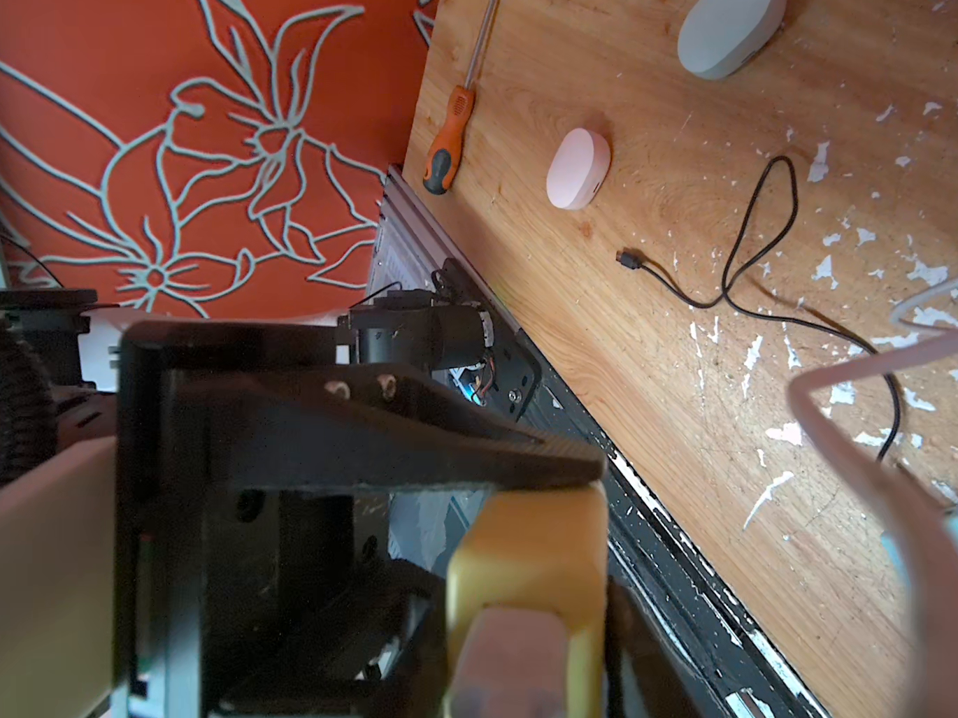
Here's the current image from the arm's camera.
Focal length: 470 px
camera range to the pink case located at (577, 169) ... 0.37 metres
grip width for the pink case located at (577, 169) ... 0.05 metres
straight-line distance the pink case located at (577, 169) to the plug located at (514, 686) ... 0.35 metres
viewer distance to the plug ... 0.06 metres
the screwdriver/the grey case located at (731, 15) closer to camera ... the grey case
real distance the screwdriver located at (458, 127) to the grey case located at (731, 15) ... 0.32 metres
